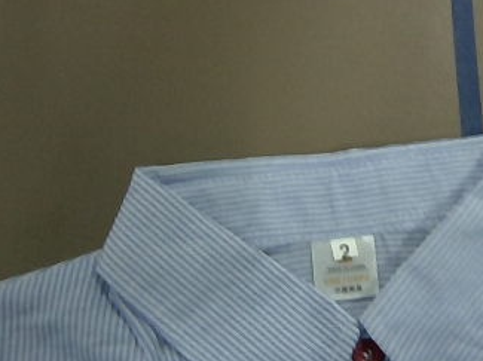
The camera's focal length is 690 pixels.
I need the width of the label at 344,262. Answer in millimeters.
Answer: 26 mm.
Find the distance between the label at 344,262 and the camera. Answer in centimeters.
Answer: 27.5 cm.
